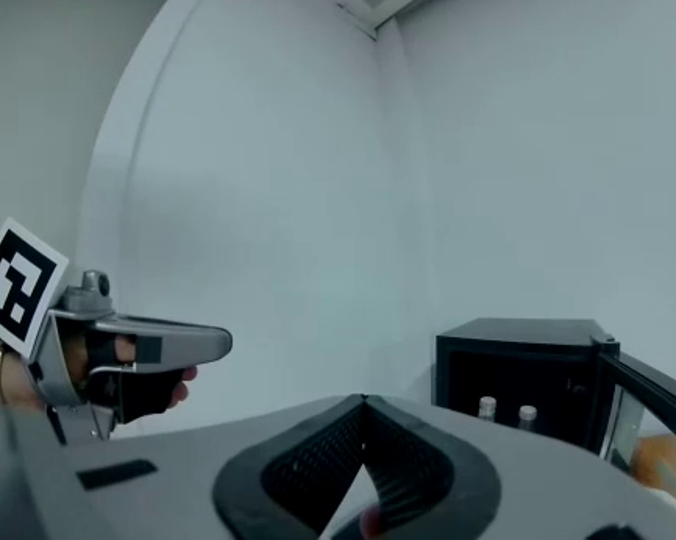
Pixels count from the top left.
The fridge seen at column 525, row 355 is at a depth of 36.1 centimeters.
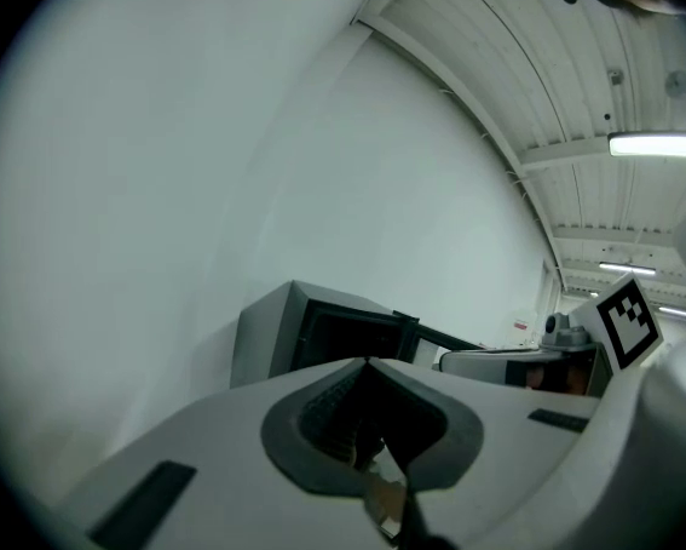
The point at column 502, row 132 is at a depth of 99.4 centimeters.
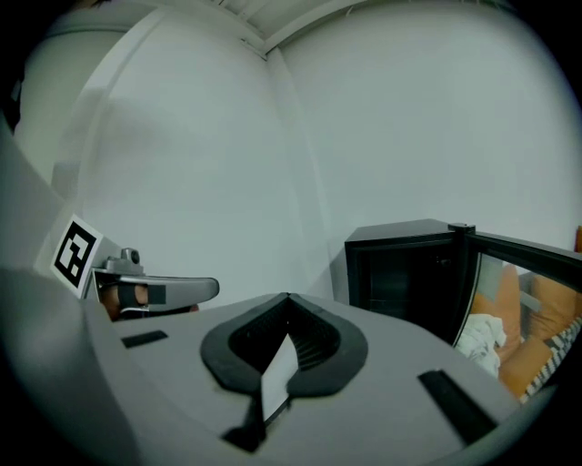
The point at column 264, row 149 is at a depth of 67.0 centimeters.
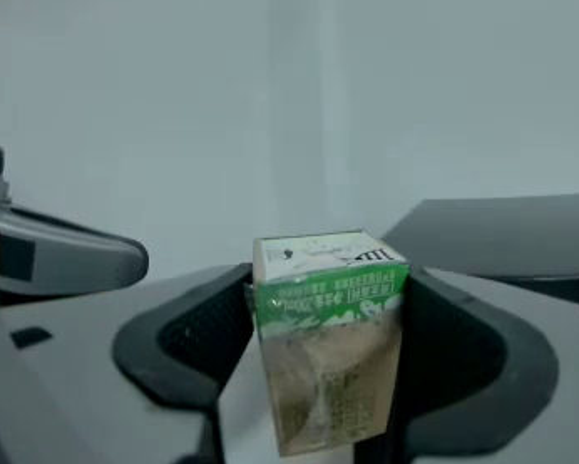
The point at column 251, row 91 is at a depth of 50.9 centimeters.
